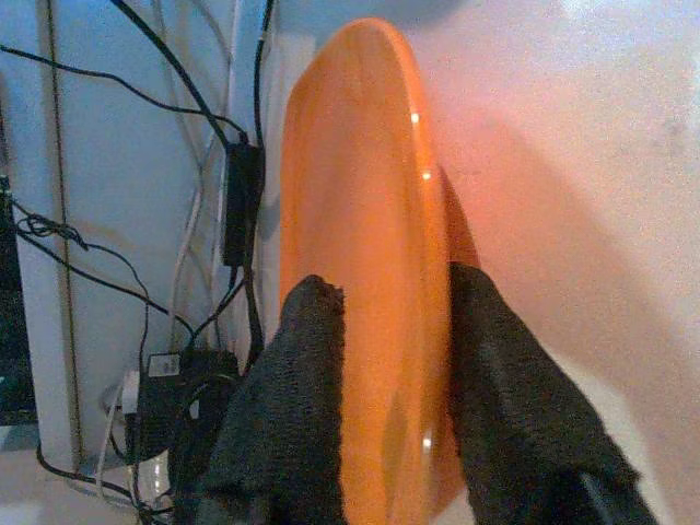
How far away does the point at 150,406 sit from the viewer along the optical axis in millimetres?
496

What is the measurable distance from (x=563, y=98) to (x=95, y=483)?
0.692 metres

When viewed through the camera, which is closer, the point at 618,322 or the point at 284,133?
the point at 618,322

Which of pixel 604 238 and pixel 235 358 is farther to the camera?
pixel 235 358

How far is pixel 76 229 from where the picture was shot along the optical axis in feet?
1.550

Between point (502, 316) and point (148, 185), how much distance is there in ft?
1.568

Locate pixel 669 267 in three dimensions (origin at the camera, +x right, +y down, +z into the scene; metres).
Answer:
(0.056, 0.000, 0.079)

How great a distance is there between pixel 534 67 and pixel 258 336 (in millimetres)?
360

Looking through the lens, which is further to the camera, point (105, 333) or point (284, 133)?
point (105, 333)

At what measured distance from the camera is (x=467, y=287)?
80 millimetres

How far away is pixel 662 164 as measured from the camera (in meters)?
0.080

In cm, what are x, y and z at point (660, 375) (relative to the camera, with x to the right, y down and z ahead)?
(5.6, 2.0, 8.1)

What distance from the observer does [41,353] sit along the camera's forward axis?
52.8 centimetres

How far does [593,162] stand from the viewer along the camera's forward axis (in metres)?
0.091

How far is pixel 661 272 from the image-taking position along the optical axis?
0.080 m

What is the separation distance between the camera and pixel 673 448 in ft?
0.259

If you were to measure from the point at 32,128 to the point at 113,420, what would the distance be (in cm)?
37.3

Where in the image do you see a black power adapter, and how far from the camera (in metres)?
[237,201], 0.452 metres
